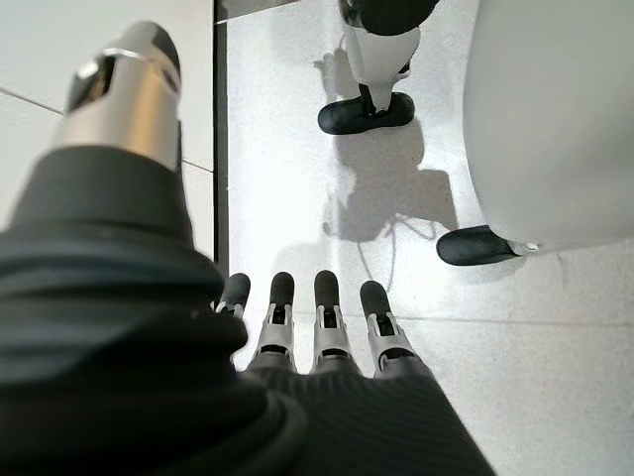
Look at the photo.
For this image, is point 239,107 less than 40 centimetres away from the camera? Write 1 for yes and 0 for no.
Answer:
0
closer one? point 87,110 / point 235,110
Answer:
Point 87,110
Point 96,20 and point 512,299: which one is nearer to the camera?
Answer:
Point 96,20
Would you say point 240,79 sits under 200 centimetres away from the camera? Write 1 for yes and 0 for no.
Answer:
1
